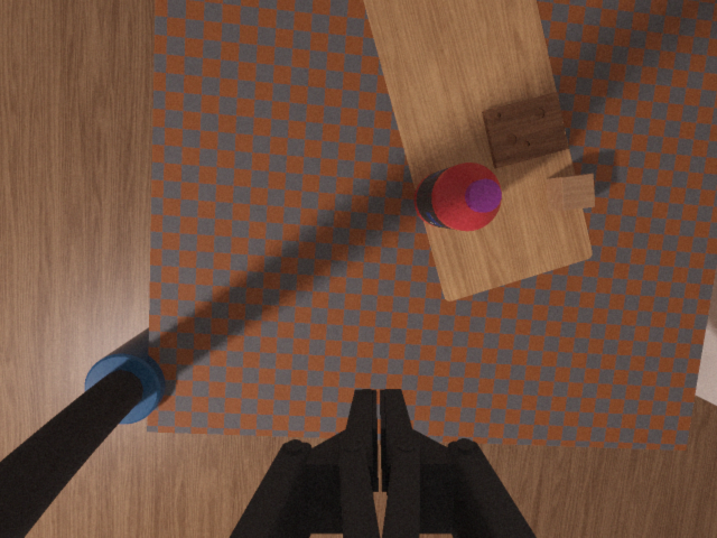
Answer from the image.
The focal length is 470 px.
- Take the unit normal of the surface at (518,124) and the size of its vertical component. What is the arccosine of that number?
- approximately 0°
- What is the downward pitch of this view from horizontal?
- approximately 82°
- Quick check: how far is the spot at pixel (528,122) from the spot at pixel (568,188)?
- approximately 10 centimeters
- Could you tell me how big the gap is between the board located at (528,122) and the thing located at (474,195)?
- approximately 4 centimeters
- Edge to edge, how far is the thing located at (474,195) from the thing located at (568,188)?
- approximately 10 centimeters
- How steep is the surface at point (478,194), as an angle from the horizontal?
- approximately 0°
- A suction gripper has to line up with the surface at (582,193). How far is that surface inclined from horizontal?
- approximately 0°
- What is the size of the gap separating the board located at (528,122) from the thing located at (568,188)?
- approximately 3 centimeters
